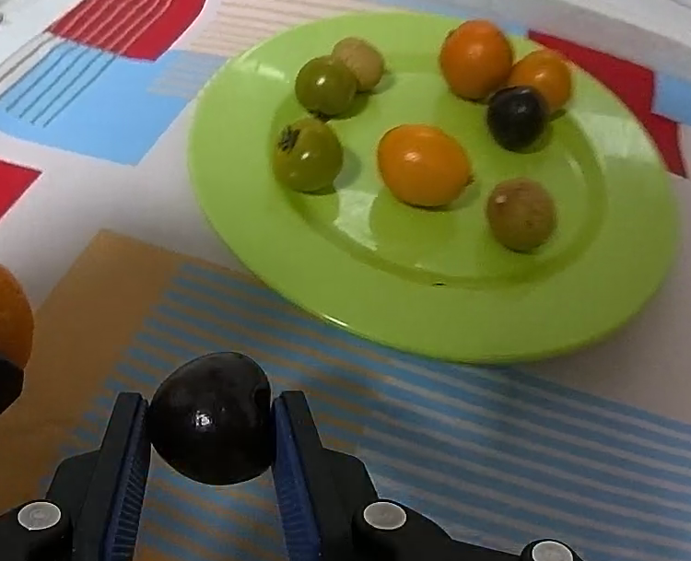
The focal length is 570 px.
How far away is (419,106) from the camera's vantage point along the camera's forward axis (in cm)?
26.6

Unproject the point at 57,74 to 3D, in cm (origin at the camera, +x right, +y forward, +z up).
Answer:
(-15.8, 27.5, 11.8)

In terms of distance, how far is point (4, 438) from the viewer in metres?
0.156

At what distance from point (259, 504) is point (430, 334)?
0.072 metres

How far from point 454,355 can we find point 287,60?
0.567 feet

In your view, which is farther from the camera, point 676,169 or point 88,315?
point 676,169

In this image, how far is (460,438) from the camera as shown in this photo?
17.3 cm

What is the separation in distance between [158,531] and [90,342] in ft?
0.238

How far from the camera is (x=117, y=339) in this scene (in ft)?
0.602

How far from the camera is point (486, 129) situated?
0.259 m

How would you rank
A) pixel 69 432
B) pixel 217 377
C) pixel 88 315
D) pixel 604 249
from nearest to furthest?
1. pixel 217 377
2. pixel 69 432
3. pixel 88 315
4. pixel 604 249

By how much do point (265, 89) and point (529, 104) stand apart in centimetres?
12.1

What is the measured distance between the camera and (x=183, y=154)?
243mm

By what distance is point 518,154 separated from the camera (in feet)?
0.819

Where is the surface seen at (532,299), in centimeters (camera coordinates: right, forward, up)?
(6.6, 19.2, -0.7)

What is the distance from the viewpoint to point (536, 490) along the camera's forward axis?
16.4 centimetres

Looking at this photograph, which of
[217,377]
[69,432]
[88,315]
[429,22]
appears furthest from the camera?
[429,22]

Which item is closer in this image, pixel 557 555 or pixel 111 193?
pixel 557 555

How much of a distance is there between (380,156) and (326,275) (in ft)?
0.188

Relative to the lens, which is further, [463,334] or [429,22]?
[429,22]

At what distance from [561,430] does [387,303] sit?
0.242ft

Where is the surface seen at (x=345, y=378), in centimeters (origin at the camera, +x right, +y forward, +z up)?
(0.0, 18.3, -3.1)

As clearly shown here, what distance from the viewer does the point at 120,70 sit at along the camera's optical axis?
0.285 meters
